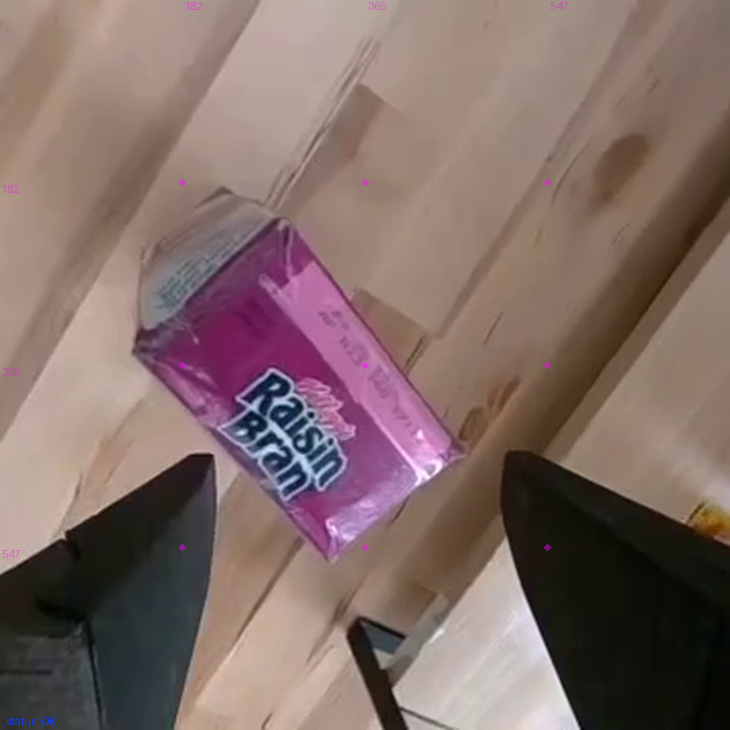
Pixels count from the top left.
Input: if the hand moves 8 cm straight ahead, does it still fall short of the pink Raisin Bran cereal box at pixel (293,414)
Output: No.
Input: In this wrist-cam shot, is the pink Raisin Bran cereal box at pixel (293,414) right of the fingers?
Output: No.
